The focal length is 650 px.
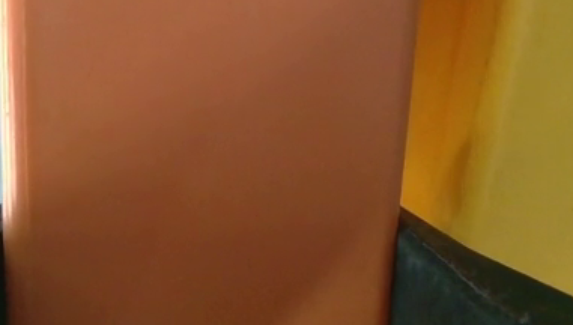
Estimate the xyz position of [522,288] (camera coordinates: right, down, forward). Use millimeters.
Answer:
(32, 17, 94)

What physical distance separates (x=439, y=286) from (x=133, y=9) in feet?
0.201

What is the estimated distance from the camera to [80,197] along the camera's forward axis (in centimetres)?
9.4

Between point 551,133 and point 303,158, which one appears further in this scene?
point 551,133

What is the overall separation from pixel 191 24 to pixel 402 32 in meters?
0.031

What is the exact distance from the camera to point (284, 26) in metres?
0.094

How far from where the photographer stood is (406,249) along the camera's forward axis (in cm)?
11.7

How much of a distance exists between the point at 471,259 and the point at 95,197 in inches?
2.32

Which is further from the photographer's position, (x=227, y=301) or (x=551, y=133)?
(x=551, y=133)

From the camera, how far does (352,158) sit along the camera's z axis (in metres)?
0.101

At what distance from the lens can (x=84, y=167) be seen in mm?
93

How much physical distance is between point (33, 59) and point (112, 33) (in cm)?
1.2

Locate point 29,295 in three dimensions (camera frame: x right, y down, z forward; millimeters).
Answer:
(-40, 20, 97)

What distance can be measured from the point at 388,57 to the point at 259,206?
0.097ft

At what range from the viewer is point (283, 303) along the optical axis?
0.345 ft

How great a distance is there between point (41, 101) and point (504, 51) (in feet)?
0.315

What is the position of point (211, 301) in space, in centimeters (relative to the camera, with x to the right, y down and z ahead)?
(-1.2, 2.2, 10.3)

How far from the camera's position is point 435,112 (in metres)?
0.154

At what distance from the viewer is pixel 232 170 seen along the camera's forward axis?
9.8 cm

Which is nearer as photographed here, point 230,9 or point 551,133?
point 230,9

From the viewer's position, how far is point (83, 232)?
3.77 inches
